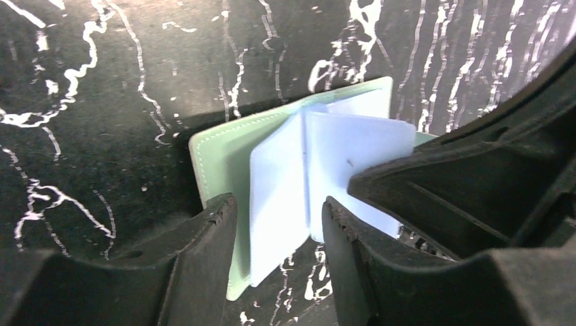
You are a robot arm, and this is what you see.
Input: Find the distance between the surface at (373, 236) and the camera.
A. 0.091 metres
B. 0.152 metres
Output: A
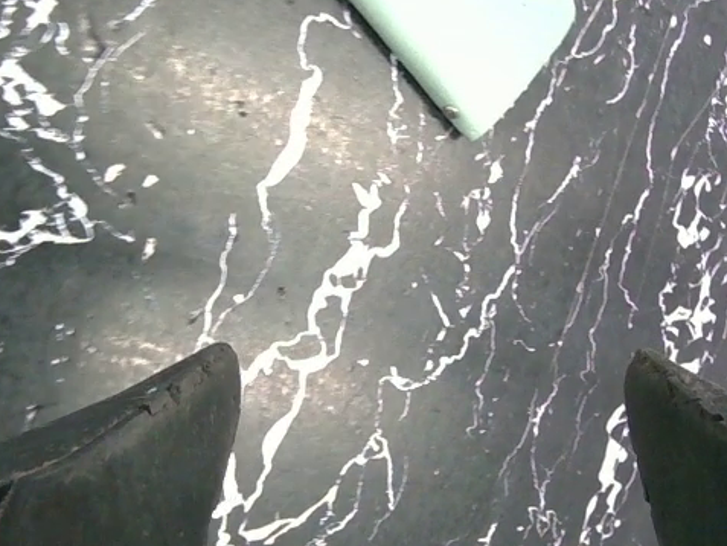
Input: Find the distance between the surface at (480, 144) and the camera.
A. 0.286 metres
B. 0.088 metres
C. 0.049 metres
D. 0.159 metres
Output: A
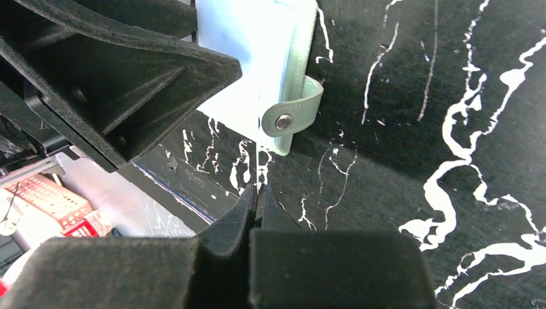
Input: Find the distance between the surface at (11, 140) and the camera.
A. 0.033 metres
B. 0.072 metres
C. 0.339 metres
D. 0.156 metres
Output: C
